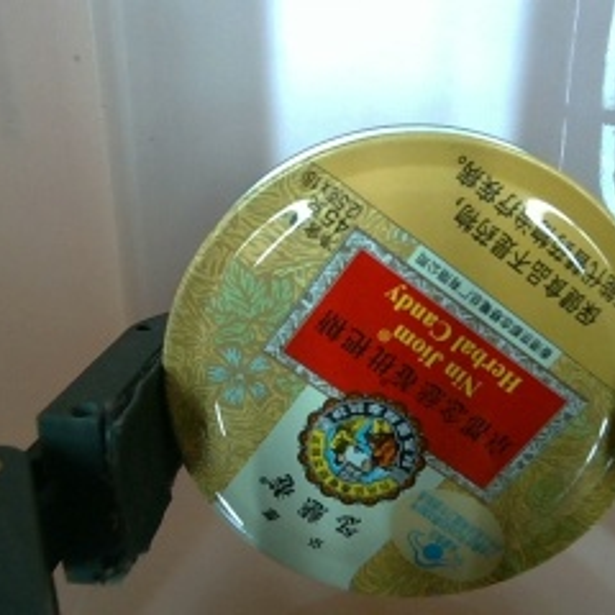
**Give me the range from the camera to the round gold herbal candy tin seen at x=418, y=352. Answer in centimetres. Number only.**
6.8

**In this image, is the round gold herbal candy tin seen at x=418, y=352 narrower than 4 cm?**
no

